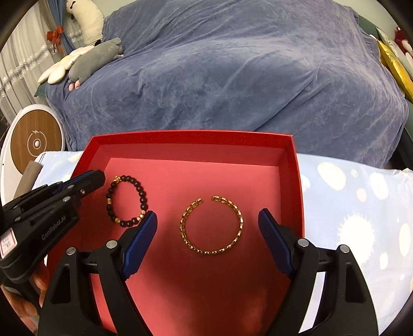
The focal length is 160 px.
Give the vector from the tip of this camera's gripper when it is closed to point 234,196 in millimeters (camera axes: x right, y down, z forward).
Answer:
(28, -7, 30)

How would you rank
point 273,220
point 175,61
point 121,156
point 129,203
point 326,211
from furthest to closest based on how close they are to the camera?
point 175,61 → point 121,156 → point 129,203 → point 326,211 → point 273,220

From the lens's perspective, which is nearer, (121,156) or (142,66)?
(121,156)

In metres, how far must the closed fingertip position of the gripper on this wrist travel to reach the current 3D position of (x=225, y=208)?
0.03

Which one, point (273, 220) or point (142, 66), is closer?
point (273, 220)

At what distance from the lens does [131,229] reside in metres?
0.09

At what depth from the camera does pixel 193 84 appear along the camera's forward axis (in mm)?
519

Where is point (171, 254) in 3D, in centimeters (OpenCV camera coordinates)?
(-3.3, 8.2, 13.4)

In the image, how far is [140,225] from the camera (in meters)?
0.09

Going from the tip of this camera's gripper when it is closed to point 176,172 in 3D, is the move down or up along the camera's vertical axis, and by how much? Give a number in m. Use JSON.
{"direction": "up", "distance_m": 0.031}

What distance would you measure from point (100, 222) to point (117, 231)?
1.31 inches

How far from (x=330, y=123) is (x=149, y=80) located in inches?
28.92

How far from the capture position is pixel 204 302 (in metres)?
0.10

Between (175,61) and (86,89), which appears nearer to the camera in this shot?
(175,61)

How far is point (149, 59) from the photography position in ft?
1.91

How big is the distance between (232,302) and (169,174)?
0.15 meters

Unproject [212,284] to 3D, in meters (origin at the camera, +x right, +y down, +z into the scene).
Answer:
(0.005, 0.103, 0.113)

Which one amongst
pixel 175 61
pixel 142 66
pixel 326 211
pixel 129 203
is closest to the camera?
pixel 326 211

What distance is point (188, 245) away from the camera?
0.14 m

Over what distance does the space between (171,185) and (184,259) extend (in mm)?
82

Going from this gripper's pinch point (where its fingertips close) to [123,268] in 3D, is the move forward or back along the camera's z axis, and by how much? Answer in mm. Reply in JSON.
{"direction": "back", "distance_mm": 72}

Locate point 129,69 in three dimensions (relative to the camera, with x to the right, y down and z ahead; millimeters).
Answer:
(-347, -438, 554)

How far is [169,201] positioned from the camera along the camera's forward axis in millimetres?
166

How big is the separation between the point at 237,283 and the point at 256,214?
68 mm

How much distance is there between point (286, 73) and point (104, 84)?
2.555 feet

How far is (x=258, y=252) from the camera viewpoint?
0.12 meters

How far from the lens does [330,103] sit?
421 mm
